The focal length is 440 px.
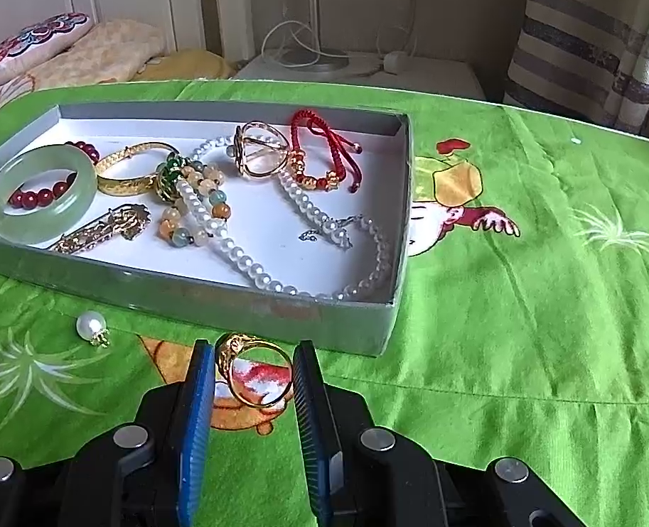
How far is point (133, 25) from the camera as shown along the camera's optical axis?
2.968 feet

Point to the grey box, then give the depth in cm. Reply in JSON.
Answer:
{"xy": [179, 307], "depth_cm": 17.4}

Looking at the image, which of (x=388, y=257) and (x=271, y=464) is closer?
(x=271, y=464)

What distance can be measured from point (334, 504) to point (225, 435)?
9.2 centimetres

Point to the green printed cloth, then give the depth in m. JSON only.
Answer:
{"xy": [570, 348], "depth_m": 0.173}

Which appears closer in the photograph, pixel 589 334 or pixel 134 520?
pixel 134 520

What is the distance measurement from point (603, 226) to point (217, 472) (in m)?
0.260

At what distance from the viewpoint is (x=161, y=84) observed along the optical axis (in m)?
0.406

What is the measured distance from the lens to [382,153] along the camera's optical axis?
0.925 ft

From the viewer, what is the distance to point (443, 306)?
195 millimetres

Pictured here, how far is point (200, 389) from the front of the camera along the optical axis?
9.4 centimetres

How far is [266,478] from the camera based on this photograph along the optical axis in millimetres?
135

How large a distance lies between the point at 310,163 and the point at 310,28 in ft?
2.446

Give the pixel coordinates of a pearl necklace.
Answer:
(253,269)

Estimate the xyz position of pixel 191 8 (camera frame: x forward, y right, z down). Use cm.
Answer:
(91.5, -30.9, -63.5)

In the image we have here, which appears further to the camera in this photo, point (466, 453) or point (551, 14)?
point (551, 14)

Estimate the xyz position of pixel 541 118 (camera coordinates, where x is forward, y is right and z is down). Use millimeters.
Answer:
(359, 208, -131)

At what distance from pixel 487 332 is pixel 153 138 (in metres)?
0.264

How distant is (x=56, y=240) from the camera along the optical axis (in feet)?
0.712

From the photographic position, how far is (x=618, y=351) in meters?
0.171

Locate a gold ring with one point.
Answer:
[254, 371]
